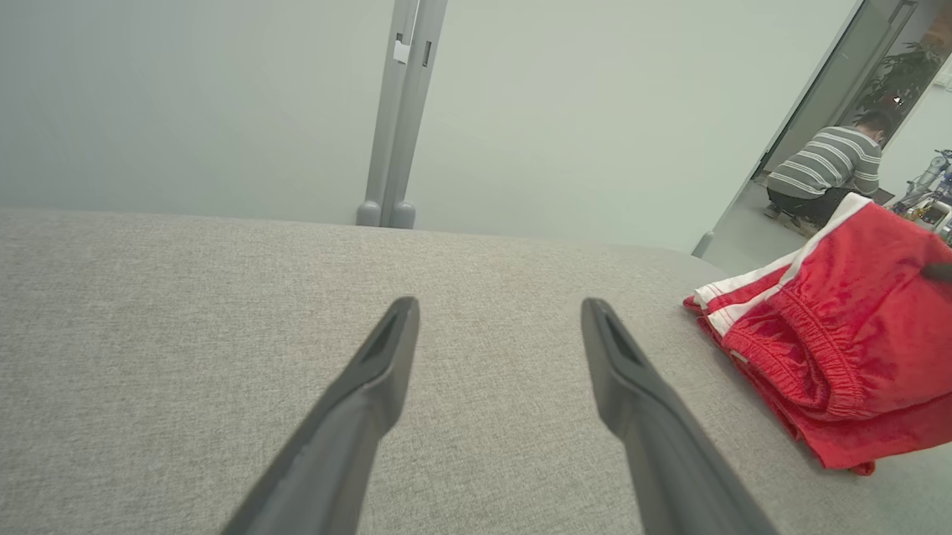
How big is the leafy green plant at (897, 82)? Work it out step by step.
True size: about 53.6 cm
Edges: (879, 108), (925, 44)
Apparent size = sqrt((925 - 879)^2 + (108 - 44)^2) = 79 px
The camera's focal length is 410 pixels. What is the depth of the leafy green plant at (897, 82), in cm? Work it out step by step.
Depth = focal length * true size / apparent size = 410 * 53.6 / 79 = 278.2 cm
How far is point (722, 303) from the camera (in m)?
0.37
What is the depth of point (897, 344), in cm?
26.4
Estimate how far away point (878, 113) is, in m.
2.93
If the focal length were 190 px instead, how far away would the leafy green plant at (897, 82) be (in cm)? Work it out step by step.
Depth = focal length * true size / apparent size = 190 * 53.6 / 79 = 128.9 cm
